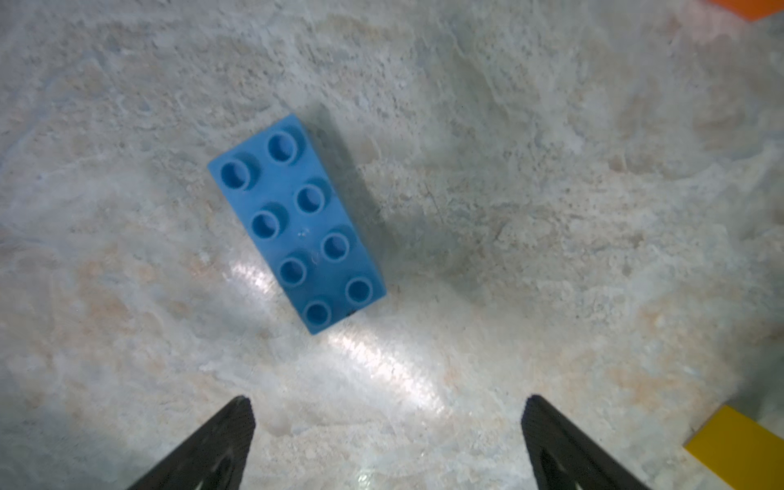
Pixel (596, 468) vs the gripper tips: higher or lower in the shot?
lower
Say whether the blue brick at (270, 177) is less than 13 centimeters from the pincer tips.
yep
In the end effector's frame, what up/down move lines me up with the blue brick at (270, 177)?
up: 6.7 centimeters
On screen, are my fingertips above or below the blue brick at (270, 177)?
below
